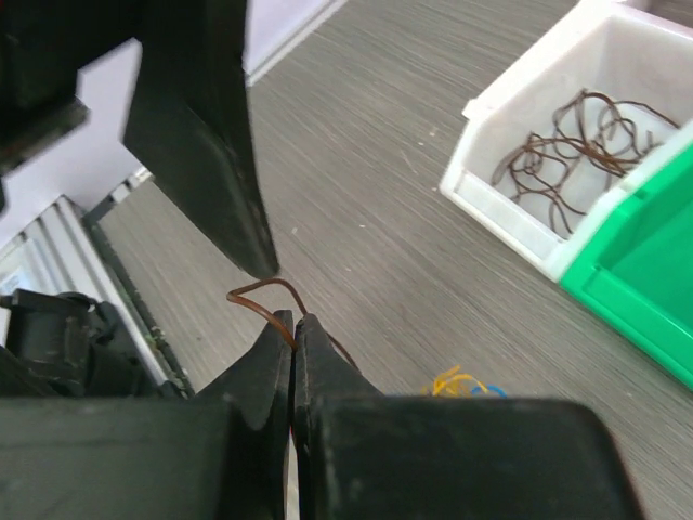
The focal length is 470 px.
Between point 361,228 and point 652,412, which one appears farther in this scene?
point 361,228

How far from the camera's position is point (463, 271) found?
0.396 m

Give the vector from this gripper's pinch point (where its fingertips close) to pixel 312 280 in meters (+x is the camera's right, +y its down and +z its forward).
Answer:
(-0.015, -0.001, 0.286)

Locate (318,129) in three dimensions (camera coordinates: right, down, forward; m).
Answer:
(-0.031, -0.143, 0.516)

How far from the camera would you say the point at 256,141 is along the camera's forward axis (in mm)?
539

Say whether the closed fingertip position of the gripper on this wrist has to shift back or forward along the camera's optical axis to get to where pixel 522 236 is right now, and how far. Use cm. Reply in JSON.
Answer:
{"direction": "forward", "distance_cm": 20.7}

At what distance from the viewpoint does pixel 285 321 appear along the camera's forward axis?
132mm

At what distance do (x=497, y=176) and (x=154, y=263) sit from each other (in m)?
0.360

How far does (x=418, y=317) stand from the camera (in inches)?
15.32

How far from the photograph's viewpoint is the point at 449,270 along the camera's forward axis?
40.0cm

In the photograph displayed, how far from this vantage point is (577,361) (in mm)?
343

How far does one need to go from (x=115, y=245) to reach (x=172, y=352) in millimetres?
175

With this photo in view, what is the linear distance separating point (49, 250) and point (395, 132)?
44.8 cm

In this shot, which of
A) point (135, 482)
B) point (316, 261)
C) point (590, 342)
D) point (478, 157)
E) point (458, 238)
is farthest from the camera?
point (316, 261)

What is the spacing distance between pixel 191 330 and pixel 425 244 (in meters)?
0.238

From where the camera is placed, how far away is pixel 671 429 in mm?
311

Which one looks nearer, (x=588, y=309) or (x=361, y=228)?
(x=588, y=309)

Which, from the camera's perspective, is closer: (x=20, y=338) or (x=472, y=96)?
(x=20, y=338)

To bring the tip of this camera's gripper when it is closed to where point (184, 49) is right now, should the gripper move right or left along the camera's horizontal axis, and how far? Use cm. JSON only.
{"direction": "left", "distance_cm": 2.5}

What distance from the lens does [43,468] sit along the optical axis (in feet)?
0.095

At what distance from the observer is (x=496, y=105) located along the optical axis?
364 millimetres

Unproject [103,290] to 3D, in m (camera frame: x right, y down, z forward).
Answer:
(-0.274, 0.035, 0.503)

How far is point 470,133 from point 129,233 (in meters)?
0.395

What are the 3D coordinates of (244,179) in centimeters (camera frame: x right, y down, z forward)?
(-3.2, -2.5, 14.5)

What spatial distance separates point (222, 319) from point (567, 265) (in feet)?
0.973

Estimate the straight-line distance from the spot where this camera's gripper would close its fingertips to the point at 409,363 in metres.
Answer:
0.244

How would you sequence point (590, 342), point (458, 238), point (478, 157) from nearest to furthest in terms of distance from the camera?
point (590, 342) < point (478, 157) < point (458, 238)
